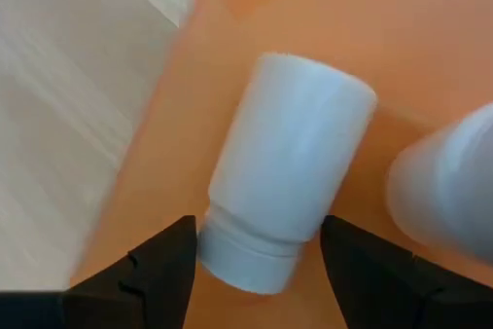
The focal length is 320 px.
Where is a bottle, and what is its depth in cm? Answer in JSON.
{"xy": [306, 107], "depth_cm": 8.6}
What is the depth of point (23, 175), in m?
0.16
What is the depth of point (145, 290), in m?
0.06
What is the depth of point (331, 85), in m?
0.09
